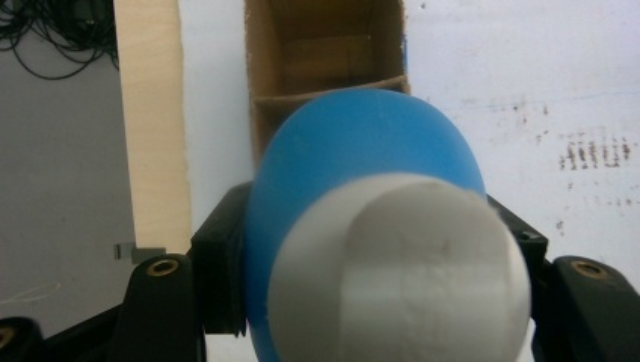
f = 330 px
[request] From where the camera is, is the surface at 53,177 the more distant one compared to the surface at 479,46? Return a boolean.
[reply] True
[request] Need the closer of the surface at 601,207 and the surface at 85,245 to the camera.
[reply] surface at 601,207
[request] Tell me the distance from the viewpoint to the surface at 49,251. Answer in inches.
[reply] 44.9
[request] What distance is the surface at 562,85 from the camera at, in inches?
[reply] 13.7
